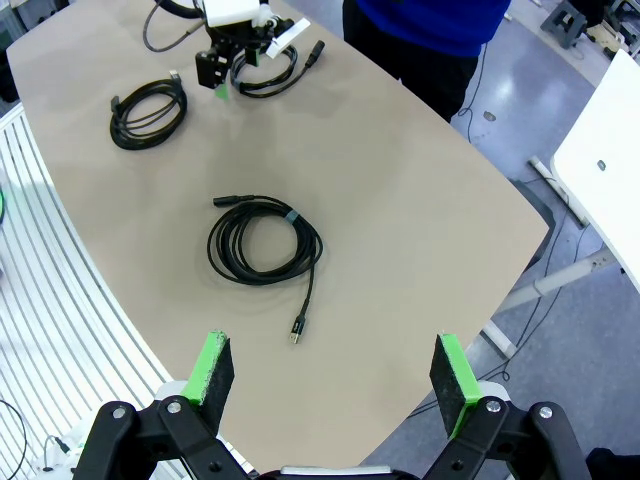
Depth to point <88, 345>, please.
20.8 inches.
Depth to point <410, 40>, please.
27.1 inches.
Depth to point <146, 184>, please.
19.4 inches.
Depth to point <424, 305>, please.
18.9 inches.
Depth to point <427, 119>, please.
23.6 inches.
Depth to point <337, 295>, please.
18.5 inches.
How far away does point <557, 258> sit from the point where this was shot?
62.6 inches.
